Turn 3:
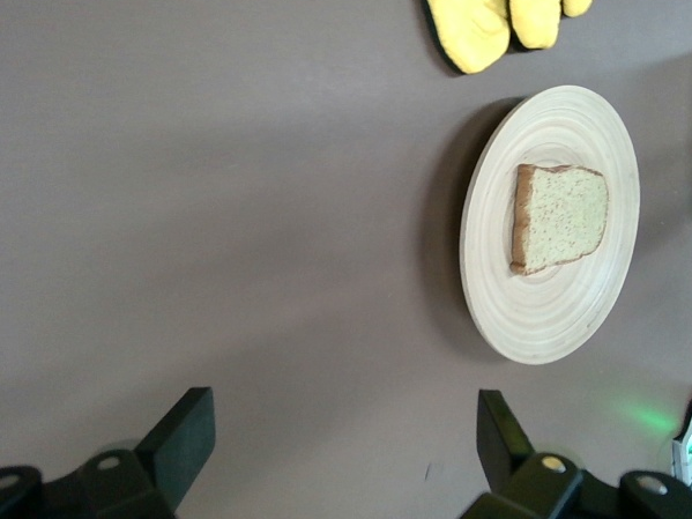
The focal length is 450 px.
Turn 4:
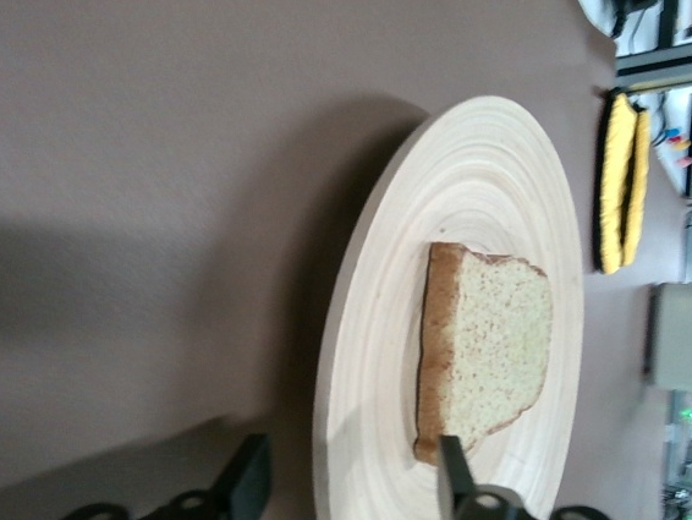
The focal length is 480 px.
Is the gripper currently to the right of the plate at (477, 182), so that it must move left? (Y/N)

N.

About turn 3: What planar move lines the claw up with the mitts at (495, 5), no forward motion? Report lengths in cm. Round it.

The alignment correction needed for the mitts at (495, 5) in the gripper's frame is 12 centimeters right and 26 centimeters up.

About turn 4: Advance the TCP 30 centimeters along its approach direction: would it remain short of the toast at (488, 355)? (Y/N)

N.

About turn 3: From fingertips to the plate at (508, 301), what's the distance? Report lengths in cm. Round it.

Straight-line range from the fingertips to the plate at (508, 301): 35 centimeters.

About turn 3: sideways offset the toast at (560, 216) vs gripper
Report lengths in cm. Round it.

Relative to the jaws, the side-to-side position of the toast at (560, 216) is 21 centimeters right.

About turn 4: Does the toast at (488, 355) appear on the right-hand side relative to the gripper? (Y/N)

Y.

